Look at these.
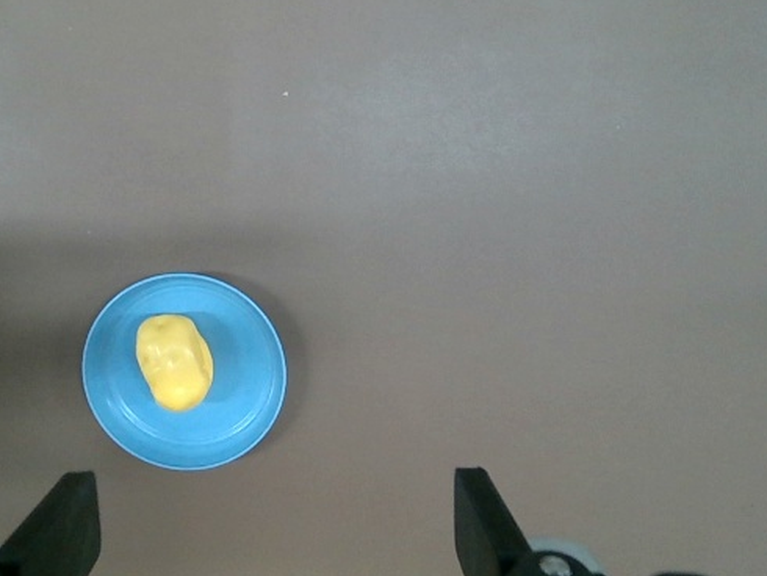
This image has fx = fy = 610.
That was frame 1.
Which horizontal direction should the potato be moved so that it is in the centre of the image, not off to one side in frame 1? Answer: right
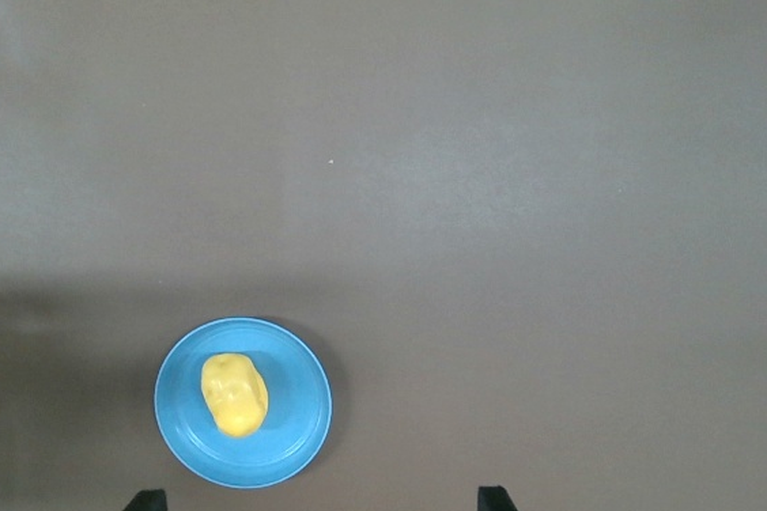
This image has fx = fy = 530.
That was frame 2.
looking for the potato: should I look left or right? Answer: left
